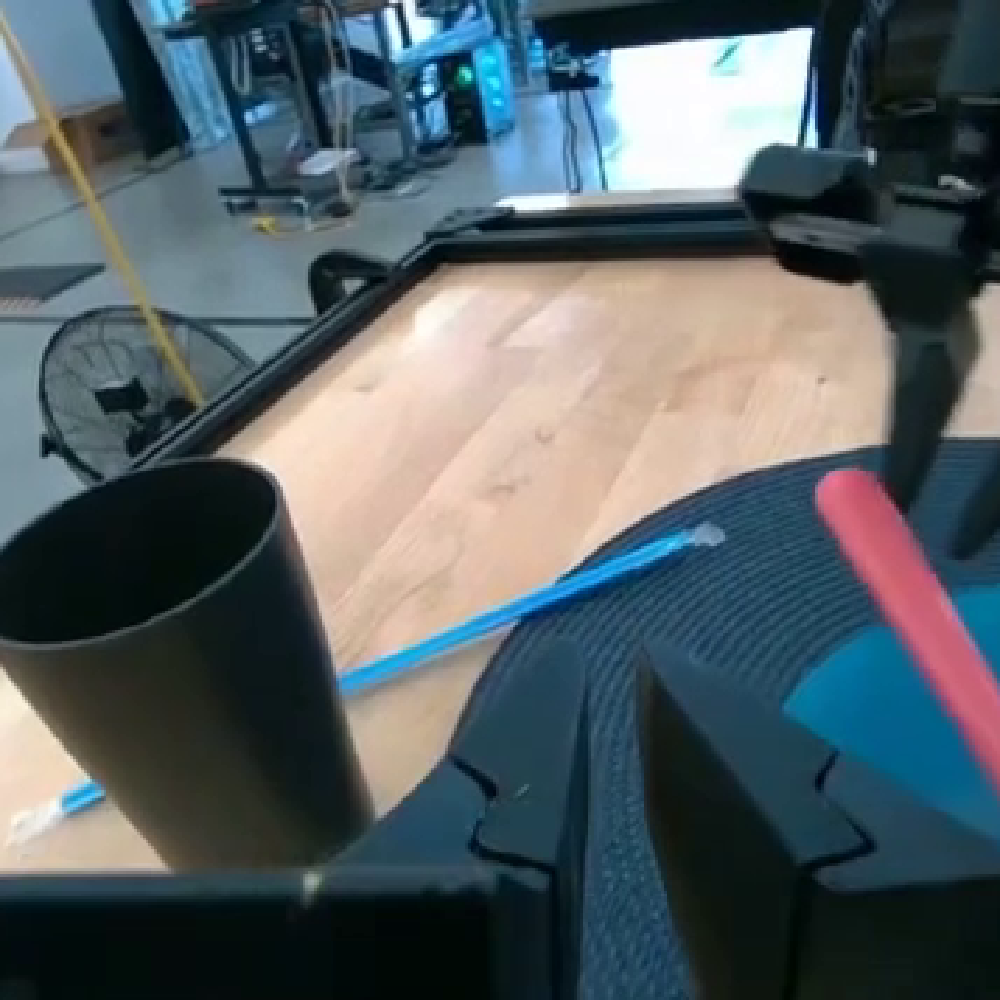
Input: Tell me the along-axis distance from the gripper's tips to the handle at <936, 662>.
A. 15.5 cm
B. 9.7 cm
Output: B.
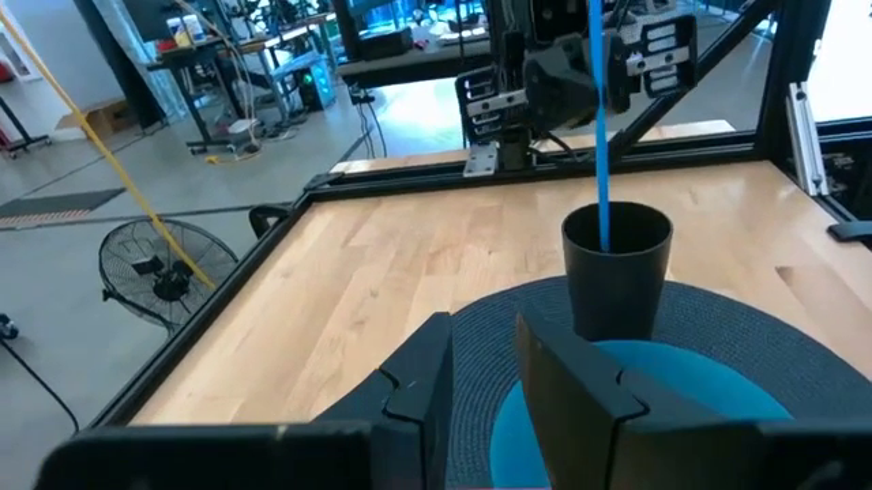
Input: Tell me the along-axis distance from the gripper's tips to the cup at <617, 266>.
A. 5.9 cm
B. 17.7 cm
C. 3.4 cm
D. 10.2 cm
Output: B.
